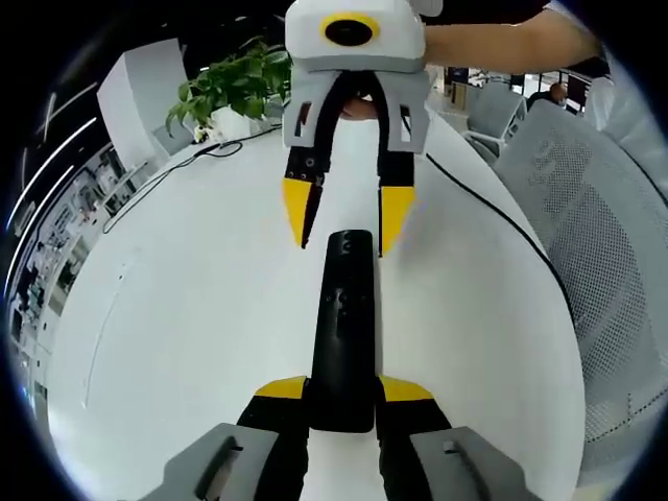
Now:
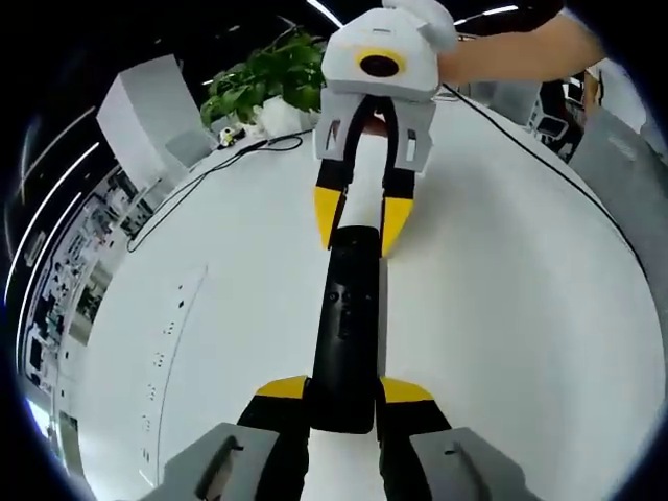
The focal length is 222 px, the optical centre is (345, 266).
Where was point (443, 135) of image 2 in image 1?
[351, 142]
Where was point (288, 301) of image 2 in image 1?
[166, 278]
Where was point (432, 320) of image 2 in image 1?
[221, 303]
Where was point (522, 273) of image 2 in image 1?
[314, 278]
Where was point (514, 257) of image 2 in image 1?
[316, 261]
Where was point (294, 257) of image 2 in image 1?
[181, 249]
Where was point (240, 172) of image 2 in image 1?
[190, 173]
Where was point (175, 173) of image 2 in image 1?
[161, 159]
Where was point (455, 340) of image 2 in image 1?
[227, 321]
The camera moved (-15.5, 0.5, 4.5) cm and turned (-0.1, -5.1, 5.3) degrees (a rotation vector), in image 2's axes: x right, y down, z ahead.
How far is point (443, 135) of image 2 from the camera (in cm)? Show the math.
Same point in image 1: (351, 142)
Lens distortion: too large to triangulate
Depth by eye ≈ 32.3 cm
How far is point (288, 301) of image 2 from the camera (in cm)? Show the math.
Same point in image 1: (166, 278)
Lens distortion: too large to triangulate
Depth by eye ≈ 18.6 cm
